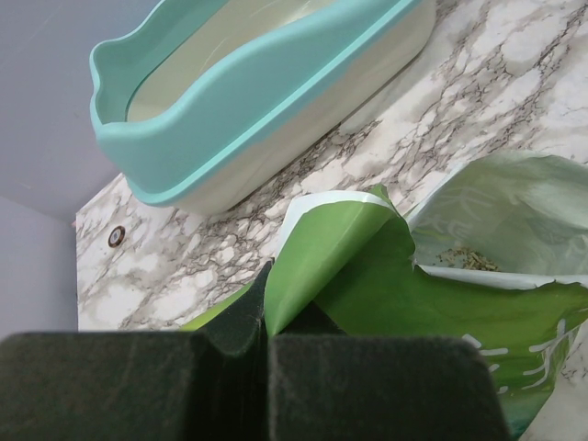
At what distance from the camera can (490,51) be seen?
1.310 ft

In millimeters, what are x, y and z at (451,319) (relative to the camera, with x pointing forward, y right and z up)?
(124, 54, -33)

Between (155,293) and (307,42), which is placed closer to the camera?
(307,42)

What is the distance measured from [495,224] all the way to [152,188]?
0.367m

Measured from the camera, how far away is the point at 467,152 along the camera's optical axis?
1.195ft

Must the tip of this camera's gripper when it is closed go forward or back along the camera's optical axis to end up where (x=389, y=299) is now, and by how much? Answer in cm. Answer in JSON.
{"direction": "back", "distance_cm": 2.9}

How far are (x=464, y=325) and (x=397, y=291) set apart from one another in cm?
2.9

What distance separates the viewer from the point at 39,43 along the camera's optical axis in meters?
0.521

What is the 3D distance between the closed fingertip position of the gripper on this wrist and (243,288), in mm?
291

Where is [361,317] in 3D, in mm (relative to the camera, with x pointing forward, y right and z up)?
(120, 22, -31)

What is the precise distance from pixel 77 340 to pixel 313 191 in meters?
0.415

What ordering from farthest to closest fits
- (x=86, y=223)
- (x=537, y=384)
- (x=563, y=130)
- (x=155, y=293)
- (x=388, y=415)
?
(x=86, y=223) > (x=155, y=293) > (x=563, y=130) > (x=537, y=384) > (x=388, y=415)

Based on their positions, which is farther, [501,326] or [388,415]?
[501,326]

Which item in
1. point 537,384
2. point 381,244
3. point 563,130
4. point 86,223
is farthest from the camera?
point 86,223

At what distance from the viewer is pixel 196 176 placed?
40.8 cm

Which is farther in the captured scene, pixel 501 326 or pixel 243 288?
pixel 243 288

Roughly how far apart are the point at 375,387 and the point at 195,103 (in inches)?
14.89

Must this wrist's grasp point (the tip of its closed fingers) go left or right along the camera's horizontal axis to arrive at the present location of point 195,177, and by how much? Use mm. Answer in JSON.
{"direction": "left", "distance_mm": 108}

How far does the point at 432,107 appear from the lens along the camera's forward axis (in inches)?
16.05

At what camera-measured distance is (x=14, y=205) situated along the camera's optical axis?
2.191 ft

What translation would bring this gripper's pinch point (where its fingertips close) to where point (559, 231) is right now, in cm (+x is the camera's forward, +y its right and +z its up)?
(1.7, 12.9, 1.5)

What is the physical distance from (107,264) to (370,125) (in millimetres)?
480

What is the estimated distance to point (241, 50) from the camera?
35.4cm

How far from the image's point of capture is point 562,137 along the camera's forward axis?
324 millimetres

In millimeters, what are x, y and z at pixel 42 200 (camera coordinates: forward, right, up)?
(695, -495, 47)

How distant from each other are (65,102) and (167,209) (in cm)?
24.9

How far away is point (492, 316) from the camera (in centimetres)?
12.4
